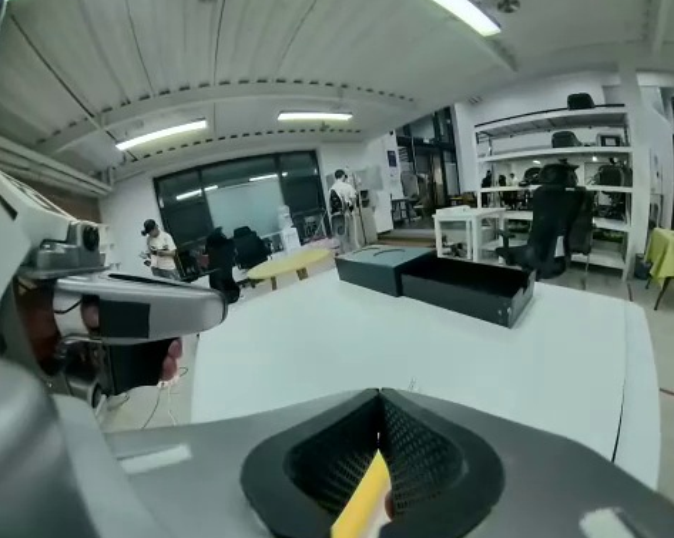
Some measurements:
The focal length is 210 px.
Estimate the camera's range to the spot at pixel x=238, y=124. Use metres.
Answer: 3.454 metres.
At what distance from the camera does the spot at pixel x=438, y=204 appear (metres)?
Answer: 5.356 metres.
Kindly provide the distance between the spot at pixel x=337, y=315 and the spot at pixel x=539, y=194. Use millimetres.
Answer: 1533 millimetres.
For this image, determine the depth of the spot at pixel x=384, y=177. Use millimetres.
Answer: 4975 millimetres.
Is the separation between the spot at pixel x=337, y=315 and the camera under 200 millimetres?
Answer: Nope.
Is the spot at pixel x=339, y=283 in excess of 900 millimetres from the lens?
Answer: Nope.
